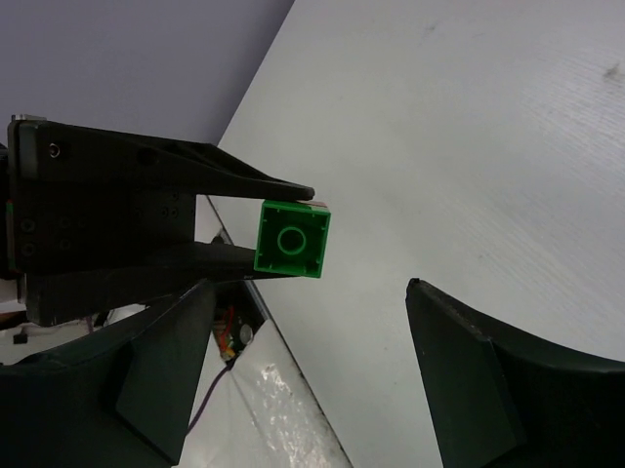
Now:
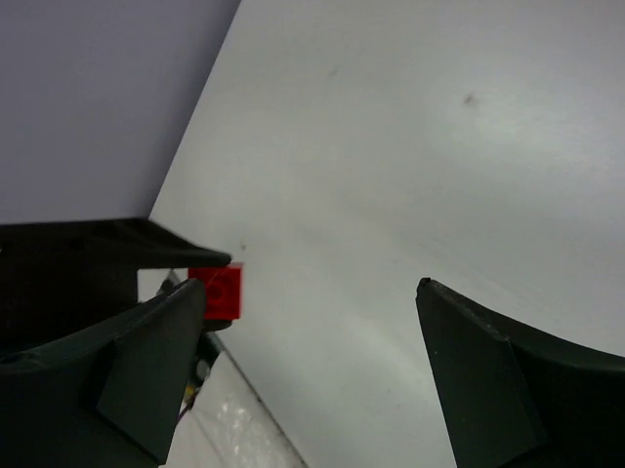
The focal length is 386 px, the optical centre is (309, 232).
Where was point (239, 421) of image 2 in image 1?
[278, 393]
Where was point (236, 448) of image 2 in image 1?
[273, 418]
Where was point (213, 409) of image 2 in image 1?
[253, 375]
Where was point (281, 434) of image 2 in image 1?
[321, 415]
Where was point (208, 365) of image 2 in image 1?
[252, 330]
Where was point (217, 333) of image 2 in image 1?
[263, 298]
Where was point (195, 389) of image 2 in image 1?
[237, 351]
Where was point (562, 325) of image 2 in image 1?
out of view
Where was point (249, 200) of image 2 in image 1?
[314, 164]
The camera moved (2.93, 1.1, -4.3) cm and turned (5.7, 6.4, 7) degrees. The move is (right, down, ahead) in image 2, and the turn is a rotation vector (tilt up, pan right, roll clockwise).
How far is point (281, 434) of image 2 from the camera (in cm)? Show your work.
In image 1: (321, 415)
Lens distortion: small
Corrected for the turn = (321, 415) rotated by (-5.7, -6.4, -7) degrees = (303, 464)
Parallax in y = 464 − 434 = 30 px
Pixels from centre = 464 − 232 = 232 px
Depth = (focal length × move down − pixels from centre × move ahead) ÷ parallax = (386 × 1.1 − 232 × (-4.3)) ÷ 30 = (424.6 − (-997.6)) ÷ 30 = 1422.2 ÷ 30 = 47.4 cm
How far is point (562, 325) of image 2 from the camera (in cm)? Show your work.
In image 1: out of view, so can't triangulate
Depth ≈ 30.7 cm
